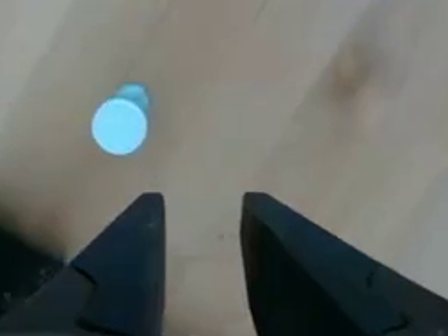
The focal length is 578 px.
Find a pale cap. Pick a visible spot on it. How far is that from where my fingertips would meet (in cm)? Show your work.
Where the fingertips would meet: at (196, 224), depth ~ 11.0 cm
Pale cap: at (123, 127), depth ~ 28.1 cm
Ahead = object depth - fingertip depth = 28.1 - 11.0 = 17.1 cm
Right of the fingertips ~ -2.0 cm
Down from the fingertips ~ -1.7 cm
Straight-line distance = sqrt(ahead**2 + right**2 + down**2) = sqrt(17.1**2 + (-2.0)**2 + (-1.7)**2) = 17.3 cm
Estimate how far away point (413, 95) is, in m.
0.326
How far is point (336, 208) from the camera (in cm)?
34.6
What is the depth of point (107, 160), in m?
0.347
